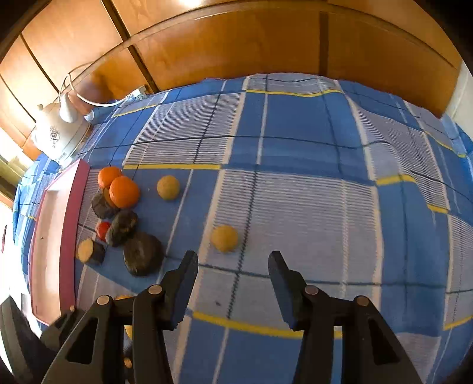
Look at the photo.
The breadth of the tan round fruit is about 1.0 inches.
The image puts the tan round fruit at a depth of 6.0 inches.
